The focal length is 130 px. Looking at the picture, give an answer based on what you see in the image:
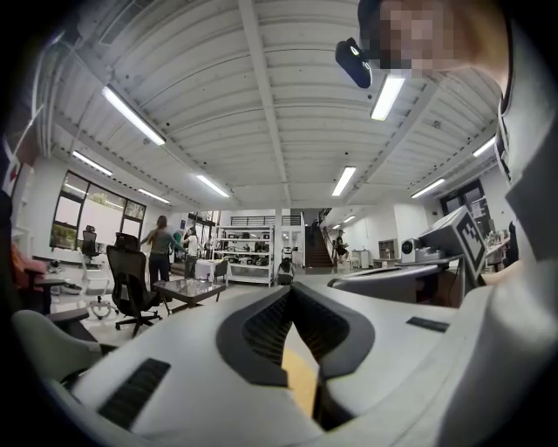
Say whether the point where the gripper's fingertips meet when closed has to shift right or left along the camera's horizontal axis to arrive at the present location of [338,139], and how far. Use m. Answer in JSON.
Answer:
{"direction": "right", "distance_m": 0.835}

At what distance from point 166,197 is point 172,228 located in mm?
1235

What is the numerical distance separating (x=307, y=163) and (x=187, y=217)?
490.7 cm

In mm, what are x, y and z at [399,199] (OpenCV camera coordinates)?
(3254, -608, 3006)

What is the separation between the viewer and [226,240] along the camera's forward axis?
12.279 feet

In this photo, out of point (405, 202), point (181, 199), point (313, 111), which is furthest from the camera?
point (181, 199)

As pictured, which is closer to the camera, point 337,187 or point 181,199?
point 337,187

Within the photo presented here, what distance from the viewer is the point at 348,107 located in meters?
1.252

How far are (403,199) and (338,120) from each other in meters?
3.144

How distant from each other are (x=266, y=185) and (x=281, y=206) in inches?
41.66

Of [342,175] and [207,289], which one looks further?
[342,175]

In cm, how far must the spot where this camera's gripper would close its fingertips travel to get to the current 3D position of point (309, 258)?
489.3

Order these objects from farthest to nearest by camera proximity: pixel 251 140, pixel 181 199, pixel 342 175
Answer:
pixel 181 199 → pixel 342 175 → pixel 251 140

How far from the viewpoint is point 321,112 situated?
1.370 metres

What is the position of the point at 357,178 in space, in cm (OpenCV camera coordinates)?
(172.1, -101.8, 284.4)

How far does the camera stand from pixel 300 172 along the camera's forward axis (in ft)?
8.969

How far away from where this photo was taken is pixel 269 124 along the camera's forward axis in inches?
56.68

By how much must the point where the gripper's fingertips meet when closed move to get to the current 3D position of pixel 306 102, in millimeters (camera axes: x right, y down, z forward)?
(246, -1483, 1142)

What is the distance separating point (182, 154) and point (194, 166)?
368 millimetres

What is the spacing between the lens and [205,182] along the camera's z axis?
7.773ft

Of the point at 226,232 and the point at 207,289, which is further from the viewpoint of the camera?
the point at 226,232

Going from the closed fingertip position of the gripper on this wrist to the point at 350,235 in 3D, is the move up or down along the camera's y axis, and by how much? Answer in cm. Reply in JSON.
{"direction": "down", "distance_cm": 44.6}

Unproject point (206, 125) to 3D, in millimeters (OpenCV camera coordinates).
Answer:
(-1132, -1367, 1455)

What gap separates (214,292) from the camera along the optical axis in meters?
1.155

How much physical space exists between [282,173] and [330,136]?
114.8cm

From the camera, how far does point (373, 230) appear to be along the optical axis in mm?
3702

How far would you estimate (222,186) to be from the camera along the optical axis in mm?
3269
